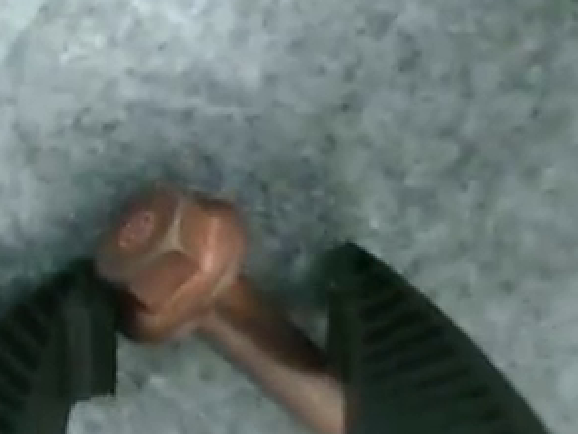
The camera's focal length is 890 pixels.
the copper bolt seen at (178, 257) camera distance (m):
0.10
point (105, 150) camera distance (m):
0.11
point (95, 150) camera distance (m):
0.11
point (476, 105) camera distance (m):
0.12
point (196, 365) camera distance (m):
0.13
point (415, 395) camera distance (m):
0.09
